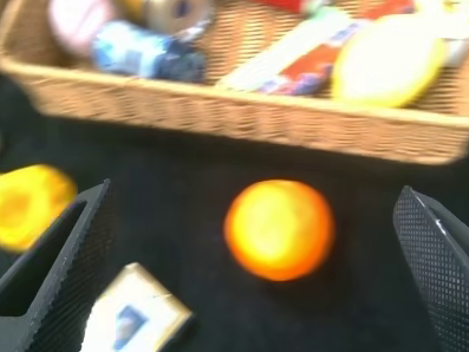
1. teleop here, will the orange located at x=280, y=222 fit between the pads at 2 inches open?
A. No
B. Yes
A
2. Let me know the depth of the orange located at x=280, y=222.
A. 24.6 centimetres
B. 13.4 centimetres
A
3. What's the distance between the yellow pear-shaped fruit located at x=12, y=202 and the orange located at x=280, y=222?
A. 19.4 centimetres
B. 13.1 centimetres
A
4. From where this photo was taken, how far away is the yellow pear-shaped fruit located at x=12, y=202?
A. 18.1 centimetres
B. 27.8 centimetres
B
